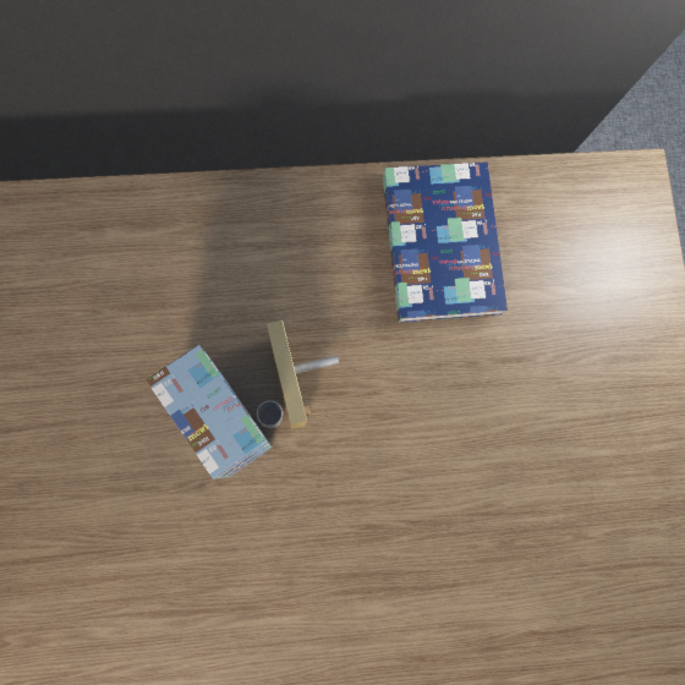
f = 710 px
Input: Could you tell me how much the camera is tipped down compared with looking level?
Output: 79 degrees
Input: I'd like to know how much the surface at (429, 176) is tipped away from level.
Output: 0 degrees
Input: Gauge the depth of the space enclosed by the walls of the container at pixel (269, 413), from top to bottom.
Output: 58 millimeters
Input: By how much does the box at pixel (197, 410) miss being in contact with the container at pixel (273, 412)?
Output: 6 millimeters
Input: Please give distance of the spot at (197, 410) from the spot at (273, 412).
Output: 234 millimeters
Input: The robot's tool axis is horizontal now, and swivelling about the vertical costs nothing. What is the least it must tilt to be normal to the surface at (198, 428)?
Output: 90 degrees
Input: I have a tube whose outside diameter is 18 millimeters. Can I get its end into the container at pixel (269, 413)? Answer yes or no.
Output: Yes
